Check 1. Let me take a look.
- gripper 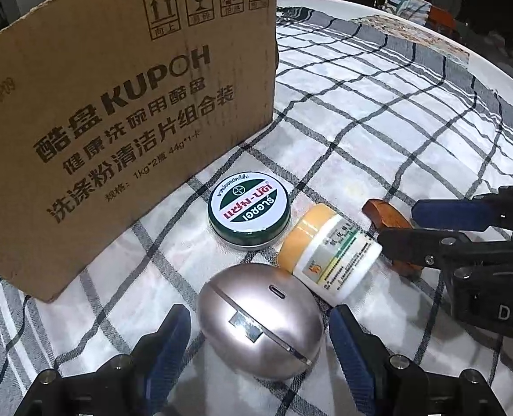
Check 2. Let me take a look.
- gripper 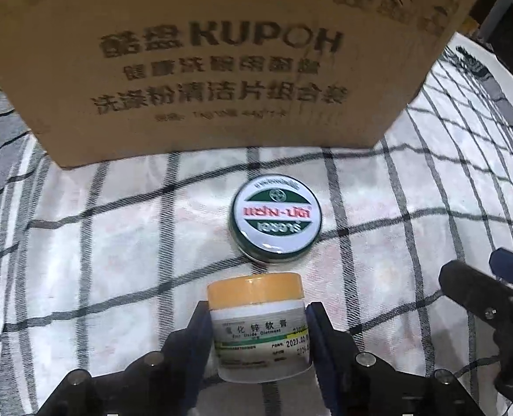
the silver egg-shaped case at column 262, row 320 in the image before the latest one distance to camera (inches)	4.1
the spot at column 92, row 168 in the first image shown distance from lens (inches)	4.7
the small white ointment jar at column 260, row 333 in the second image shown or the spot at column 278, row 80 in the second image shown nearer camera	small white ointment jar at column 260, row 333 in the second image shown
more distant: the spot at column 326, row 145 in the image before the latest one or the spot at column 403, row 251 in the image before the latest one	spot at column 326, row 145 in the image before the latest one
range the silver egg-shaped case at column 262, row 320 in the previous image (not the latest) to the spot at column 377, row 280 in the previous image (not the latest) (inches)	3.1
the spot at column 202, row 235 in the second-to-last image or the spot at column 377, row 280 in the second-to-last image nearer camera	spot at column 377, row 280 in the second-to-last image
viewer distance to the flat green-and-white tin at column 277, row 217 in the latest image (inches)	5.3
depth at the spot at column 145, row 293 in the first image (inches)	5.6
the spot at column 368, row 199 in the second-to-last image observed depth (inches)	6.9
